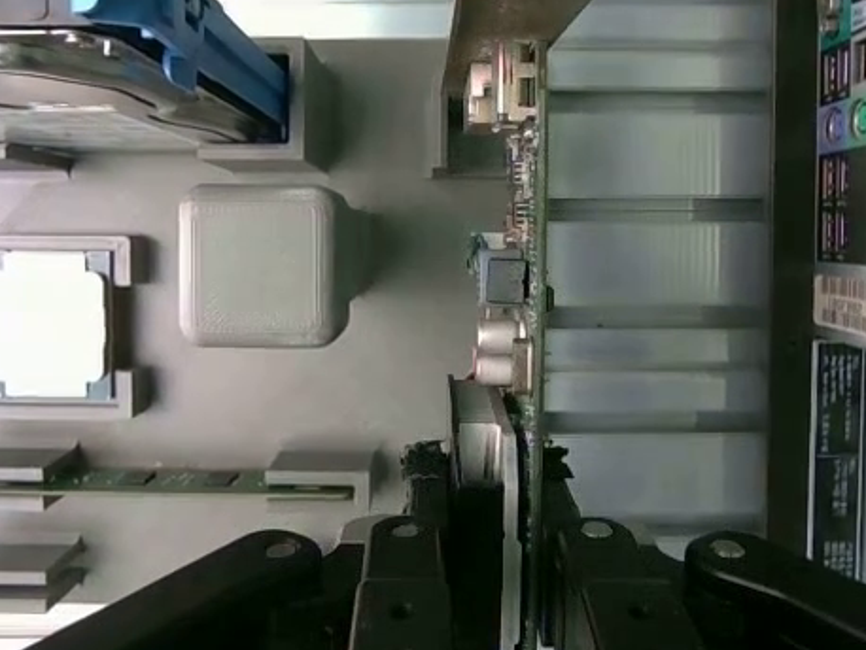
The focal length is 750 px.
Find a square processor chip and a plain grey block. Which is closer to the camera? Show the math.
Square processor chip: pixel (42, 325), depth ≈ 25.5 cm
Plain grey block: pixel (261, 265), depth ≈ 13.0 cm
Comparison: 13.0 < 25.5
Answer: plain grey block
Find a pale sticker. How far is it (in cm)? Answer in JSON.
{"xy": [848, 305], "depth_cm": 23.7}
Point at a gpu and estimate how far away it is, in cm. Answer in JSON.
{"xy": [513, 346], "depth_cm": 14.4}
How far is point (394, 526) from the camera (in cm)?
11.3
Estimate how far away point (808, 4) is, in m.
0.253
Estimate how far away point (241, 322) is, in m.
0.130
